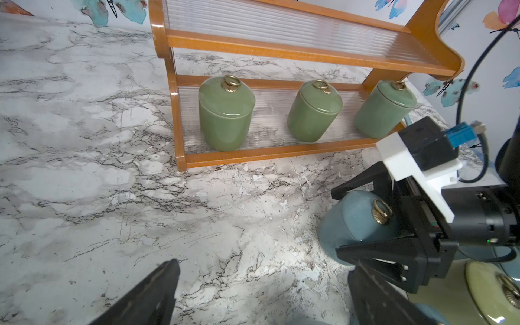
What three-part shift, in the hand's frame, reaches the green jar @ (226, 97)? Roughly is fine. 45 mm to the left, 56 mm up, 176 mm forward
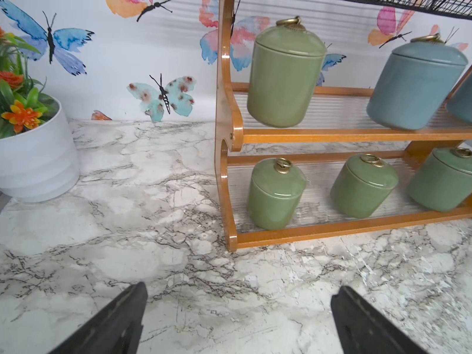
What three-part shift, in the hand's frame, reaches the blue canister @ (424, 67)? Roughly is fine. 200 mm to the right, 94 mm up, 178 mm forward
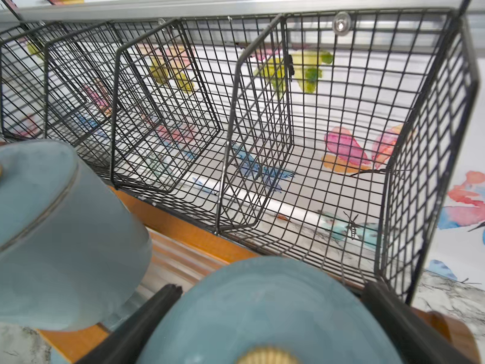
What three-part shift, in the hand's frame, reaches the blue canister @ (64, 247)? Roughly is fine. 103 mm to the left, 17 mm up, 12 mm forward
